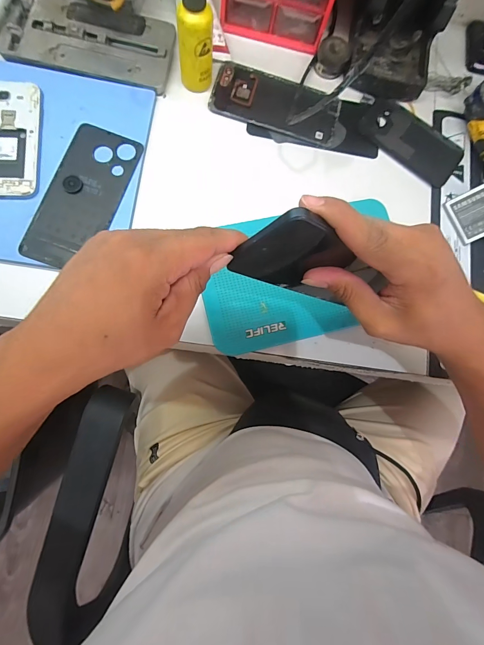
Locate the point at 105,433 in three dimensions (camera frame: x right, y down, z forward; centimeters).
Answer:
(-17.7, 14.4, 41.6)

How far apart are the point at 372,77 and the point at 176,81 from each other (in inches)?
9.05

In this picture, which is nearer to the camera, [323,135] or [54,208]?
[54,208]

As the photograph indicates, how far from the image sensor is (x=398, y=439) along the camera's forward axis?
0.487 meters

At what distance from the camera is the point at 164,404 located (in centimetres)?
48.4

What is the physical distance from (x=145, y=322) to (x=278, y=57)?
1.295 feet

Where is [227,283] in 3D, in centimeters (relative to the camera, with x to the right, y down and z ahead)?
(-1.5, -4.1, 34.0)

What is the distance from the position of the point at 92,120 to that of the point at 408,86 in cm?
36.7

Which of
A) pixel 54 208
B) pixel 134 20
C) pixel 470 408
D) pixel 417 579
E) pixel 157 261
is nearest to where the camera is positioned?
pixel 157 261

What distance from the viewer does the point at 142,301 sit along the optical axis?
0.573 feet

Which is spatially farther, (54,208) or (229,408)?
(229,408)

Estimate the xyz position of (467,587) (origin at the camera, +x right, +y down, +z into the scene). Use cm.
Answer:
(13.7, 16.0, 19.4)

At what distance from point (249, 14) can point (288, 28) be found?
49 millimetres

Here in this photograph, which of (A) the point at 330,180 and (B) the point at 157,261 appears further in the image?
(A) the point at 330,180

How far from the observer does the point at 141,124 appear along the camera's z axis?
0.354 meters

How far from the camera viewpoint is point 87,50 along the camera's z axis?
1.161 feet

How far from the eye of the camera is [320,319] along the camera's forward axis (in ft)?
1.127

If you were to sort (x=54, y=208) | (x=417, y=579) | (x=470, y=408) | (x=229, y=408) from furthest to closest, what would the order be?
1. (x=229, y=408)
2. (x=54, y=208)
3. (x=470, y=408)
4. (x=417, y=579)

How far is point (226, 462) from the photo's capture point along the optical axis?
35.6cm

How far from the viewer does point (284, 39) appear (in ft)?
1.288

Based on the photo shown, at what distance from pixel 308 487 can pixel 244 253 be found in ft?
0.674

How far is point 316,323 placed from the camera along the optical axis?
344 millimetres

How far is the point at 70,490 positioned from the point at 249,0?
23.86 inches
